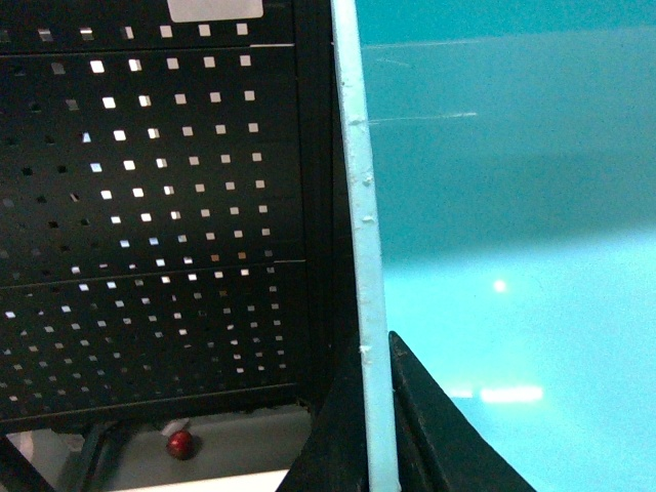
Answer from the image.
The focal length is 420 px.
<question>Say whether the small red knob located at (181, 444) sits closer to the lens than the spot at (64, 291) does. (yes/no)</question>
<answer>No.</answer>
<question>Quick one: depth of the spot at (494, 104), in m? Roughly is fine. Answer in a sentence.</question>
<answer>The estimated depth of the spot at (494, 104) from the camera is 0.18 m.</answer>
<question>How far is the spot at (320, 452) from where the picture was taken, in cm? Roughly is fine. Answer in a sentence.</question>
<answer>In camera coordinates, the spot at (320, 452) has a depth of 7 cm.</answer>
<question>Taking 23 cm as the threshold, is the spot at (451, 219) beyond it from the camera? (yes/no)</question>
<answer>No.</answer>
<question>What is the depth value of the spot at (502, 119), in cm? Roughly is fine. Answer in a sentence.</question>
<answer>Seen from the camera, the spot at (502, 119) lies at a depth of 18 cm.</answer>
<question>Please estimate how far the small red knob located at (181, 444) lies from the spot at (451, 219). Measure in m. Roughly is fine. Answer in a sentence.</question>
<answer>The distance of the small red knob located at (181, 444) from the spot at (451, 219) is about 1.06 m.</answer>
